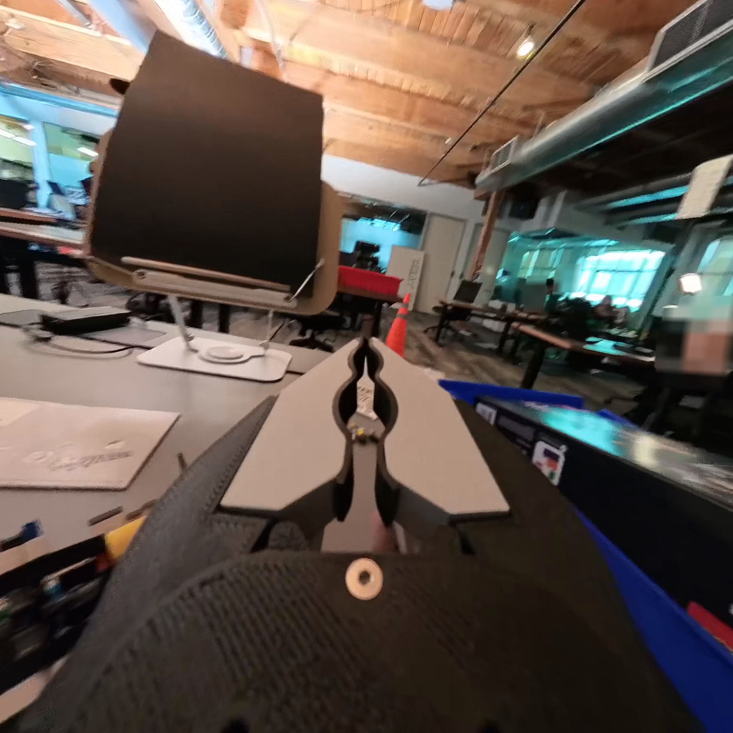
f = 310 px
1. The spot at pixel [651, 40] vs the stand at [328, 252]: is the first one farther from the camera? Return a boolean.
True
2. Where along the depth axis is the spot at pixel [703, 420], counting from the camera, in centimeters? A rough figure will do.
About 160 centimeters
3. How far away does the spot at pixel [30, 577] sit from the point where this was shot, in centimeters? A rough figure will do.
About 13 centimeters
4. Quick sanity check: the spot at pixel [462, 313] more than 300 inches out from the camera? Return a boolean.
False
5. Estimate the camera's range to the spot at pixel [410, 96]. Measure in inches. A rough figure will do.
About 182 inches
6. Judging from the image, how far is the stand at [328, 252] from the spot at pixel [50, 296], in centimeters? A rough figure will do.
About 359 centimeters
